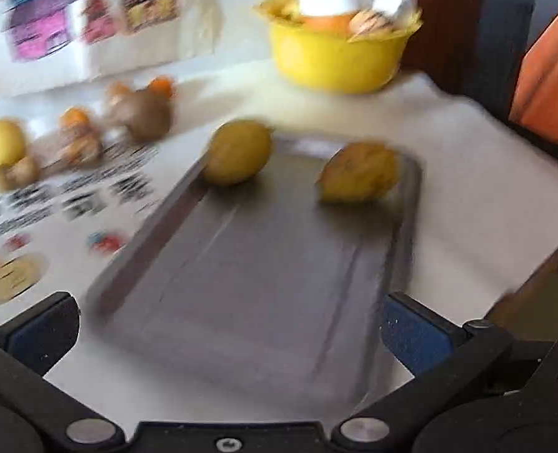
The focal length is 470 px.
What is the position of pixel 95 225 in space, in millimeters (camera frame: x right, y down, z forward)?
(-155, 1, 376)

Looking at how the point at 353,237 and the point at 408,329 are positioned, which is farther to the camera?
the point at 353,237

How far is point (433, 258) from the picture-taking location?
1.194 feet

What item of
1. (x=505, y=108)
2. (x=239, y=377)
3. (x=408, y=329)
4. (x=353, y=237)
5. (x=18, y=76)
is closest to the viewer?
(x=408, y=329)

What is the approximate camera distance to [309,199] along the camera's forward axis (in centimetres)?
41.7

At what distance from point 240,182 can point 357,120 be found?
187 mm

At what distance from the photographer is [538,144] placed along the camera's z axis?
0.751 meters

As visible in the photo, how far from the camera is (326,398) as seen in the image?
268mm

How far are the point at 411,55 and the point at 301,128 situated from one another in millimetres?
279

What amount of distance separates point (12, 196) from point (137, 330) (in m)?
0.210

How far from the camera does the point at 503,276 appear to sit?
35.6cm

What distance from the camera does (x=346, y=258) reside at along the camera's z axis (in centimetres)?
36.3

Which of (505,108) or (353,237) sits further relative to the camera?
(505,108)

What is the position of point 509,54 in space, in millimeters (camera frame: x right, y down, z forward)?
(417, -291, 717)

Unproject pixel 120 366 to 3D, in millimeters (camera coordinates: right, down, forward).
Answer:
(-97, 90, 274)

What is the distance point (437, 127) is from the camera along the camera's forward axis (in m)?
0.535

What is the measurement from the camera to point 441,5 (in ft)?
2.135

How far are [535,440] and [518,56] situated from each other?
82.5cm

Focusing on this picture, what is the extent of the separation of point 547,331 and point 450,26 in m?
0.511

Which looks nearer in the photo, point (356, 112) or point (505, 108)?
point (356, 112)

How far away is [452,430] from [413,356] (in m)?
0.053

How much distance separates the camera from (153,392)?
26.3 cm

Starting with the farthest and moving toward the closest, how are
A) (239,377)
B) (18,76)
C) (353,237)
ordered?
(18,76), (353,237), (239,377)
